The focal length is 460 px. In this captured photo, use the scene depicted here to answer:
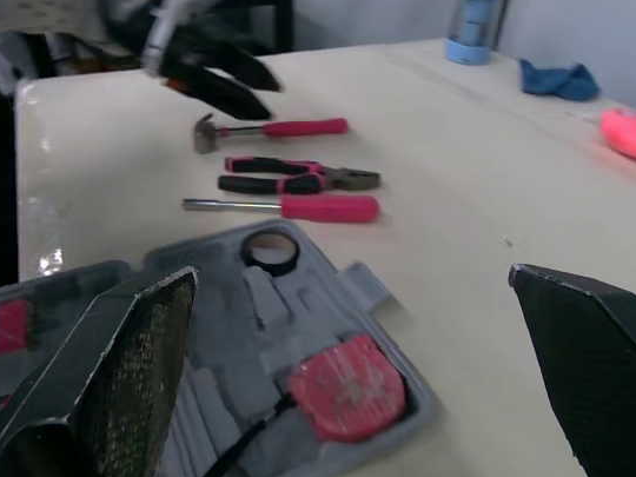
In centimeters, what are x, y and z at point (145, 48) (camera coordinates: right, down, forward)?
(-14.6, -16.0, 39.0)

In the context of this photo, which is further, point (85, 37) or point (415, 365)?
point (85, 37)

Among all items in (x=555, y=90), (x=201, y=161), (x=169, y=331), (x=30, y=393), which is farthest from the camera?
(x=555, y=90)

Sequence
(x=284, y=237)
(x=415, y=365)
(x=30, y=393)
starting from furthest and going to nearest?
(x=284, y=237), (x=415, y=365), (x=30, y=393)

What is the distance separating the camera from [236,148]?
0.509 meters

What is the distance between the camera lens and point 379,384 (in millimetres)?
260

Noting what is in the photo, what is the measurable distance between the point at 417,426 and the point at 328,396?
51 mm

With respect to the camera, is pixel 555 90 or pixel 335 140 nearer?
pixel 335 140

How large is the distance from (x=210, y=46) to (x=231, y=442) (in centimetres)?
32.5

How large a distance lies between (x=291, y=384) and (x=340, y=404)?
0.031m

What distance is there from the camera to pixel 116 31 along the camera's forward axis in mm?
387

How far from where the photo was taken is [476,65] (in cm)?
80.5

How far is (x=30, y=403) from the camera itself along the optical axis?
54 mm

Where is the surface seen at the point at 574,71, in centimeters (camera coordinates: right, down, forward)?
(36.2, -23.7, 66.0)

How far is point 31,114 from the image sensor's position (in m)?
0.572

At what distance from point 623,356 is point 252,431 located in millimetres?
206

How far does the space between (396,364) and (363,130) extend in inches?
13.96

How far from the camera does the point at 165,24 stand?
38.3 centimetres

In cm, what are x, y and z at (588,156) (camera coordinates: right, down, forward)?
(31.8, -9.7, 54.6)

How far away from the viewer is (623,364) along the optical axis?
66mm

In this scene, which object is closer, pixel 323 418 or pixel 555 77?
pixel 323 418

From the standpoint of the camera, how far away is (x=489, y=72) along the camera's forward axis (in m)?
0.782
